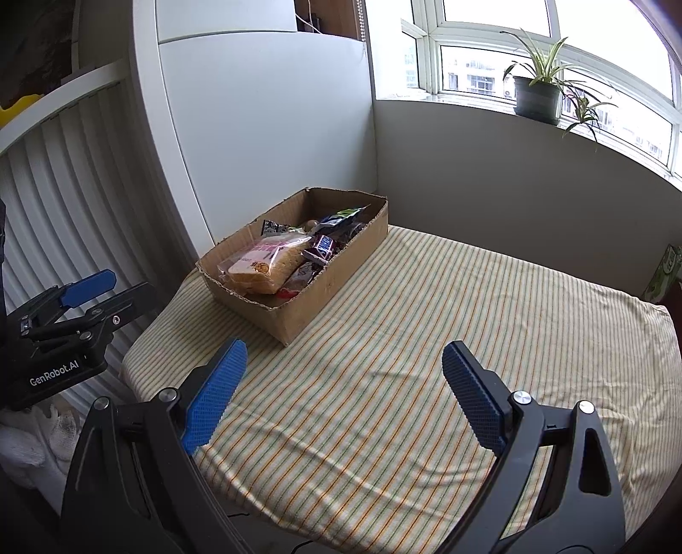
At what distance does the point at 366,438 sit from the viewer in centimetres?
18.9

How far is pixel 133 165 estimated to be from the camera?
323 millimetres

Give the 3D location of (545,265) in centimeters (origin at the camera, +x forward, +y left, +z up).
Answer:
(67.5, -66.9, 1.2)

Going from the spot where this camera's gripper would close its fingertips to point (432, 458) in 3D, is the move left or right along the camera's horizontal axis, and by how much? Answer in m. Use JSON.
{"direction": "right", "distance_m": 0.074}

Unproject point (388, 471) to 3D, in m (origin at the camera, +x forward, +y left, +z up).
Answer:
(0.163, -0.037, -0.163)

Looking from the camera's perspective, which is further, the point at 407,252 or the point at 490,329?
the point at 407,252

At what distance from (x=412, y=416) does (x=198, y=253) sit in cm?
37.8

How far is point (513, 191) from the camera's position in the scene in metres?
0.625

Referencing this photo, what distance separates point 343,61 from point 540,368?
0.745m

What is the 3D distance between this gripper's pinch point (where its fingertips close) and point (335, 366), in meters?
0.134

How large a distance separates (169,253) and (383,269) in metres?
0.415

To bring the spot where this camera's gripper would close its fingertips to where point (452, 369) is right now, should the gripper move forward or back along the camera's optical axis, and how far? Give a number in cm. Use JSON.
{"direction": "back", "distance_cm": 3.2}

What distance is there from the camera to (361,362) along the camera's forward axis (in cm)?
25.0

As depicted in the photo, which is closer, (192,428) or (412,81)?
(192,428)

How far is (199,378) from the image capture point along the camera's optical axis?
0.250 ft

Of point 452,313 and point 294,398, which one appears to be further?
point 452,313

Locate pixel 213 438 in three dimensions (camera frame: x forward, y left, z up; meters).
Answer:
(0.188, 0.122, -0.161)

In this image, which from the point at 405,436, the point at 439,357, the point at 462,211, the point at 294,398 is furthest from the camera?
the point at 462,211

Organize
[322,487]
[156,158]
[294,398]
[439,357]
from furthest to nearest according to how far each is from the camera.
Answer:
1. [156,158]
2. [439,357]
3. [294,398]
4. [322,487]

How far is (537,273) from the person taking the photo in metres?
0.312

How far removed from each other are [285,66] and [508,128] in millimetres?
578

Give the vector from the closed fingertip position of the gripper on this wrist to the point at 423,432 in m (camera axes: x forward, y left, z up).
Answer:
(0.057, -0.068, -0.104)

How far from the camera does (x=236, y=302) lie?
0.888 ft

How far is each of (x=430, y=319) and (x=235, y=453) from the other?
24.9cm

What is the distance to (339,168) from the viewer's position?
0.665m

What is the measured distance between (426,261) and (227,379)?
0.324 m

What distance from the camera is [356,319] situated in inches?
11.72
